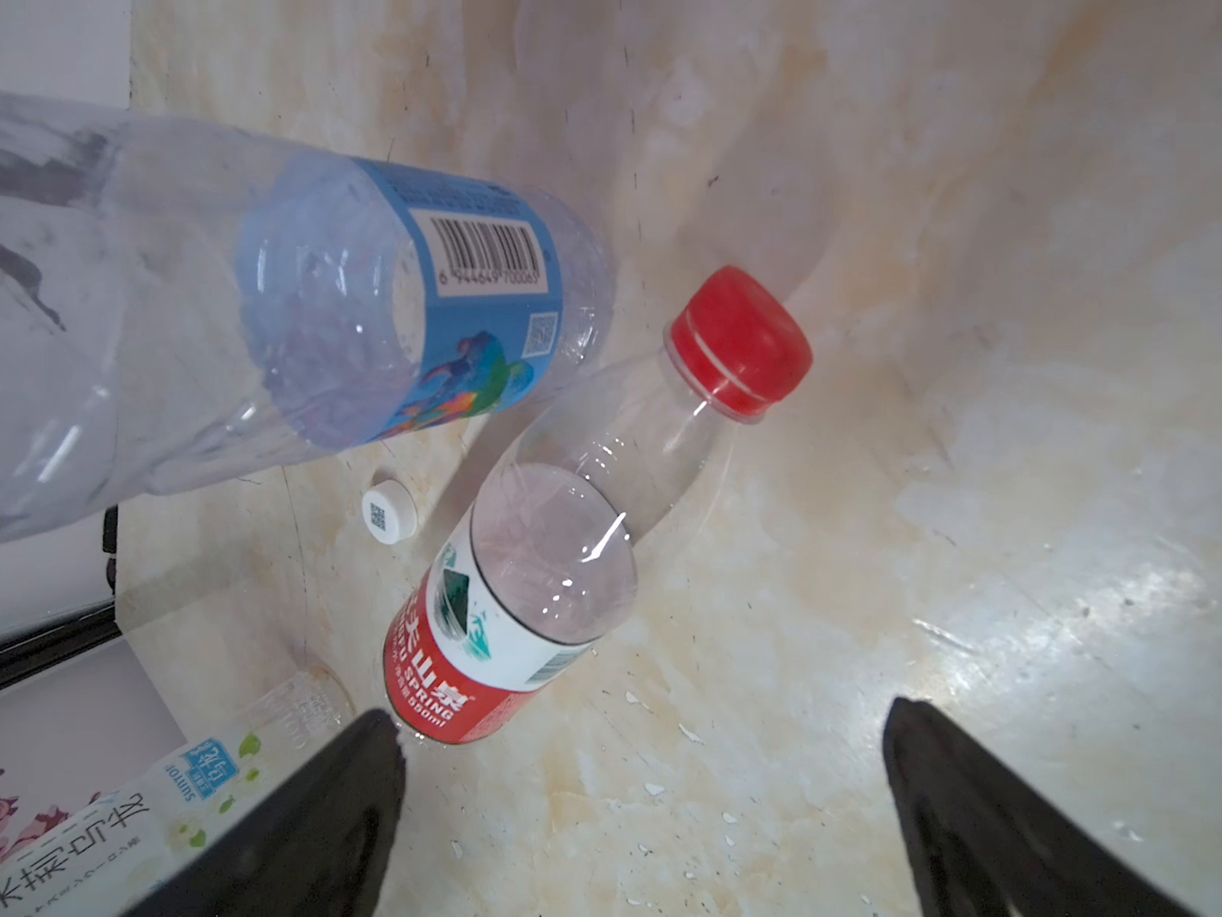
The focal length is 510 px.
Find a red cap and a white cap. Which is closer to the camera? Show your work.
Red cap: at (736, 338), depth ≈ 11.4 cm
White cap: at (390, 513), depth ≈ 26.1 cm
Compare the depths: 11.4 < 26.1
Answer: red cap
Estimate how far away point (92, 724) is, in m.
0.631
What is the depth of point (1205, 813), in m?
0.131
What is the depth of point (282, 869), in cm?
6.8
